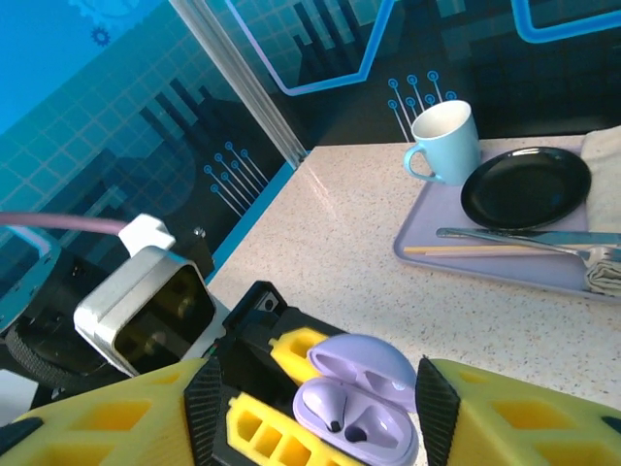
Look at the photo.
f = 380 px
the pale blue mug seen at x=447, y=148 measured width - 0.097 metres
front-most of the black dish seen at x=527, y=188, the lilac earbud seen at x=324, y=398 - The lilac earbud
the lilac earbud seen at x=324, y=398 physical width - 0.016 metres
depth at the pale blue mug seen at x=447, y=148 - 0.517 metres
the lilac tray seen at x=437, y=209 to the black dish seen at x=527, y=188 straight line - 0.121 metres
